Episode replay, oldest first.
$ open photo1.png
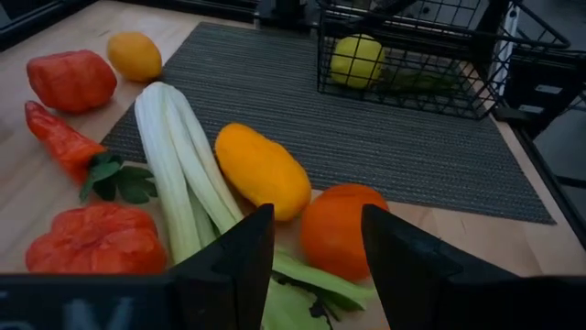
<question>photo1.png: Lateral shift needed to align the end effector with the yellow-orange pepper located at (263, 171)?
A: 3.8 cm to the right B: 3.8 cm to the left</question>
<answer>B</answer>
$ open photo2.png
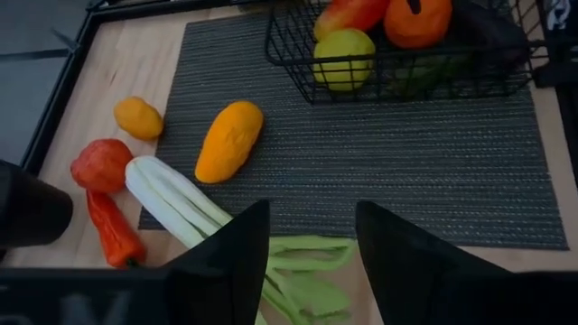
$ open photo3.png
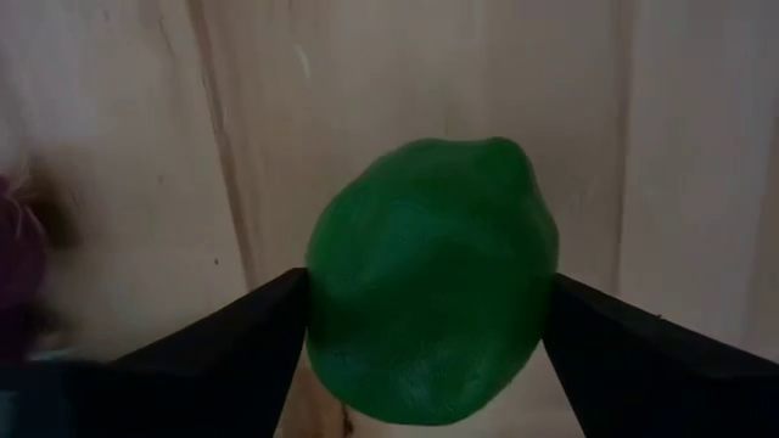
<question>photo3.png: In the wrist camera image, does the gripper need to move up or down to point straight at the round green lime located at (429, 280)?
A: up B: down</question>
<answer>A</answer>
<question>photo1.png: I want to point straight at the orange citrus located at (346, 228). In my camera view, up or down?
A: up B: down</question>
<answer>B</answer>
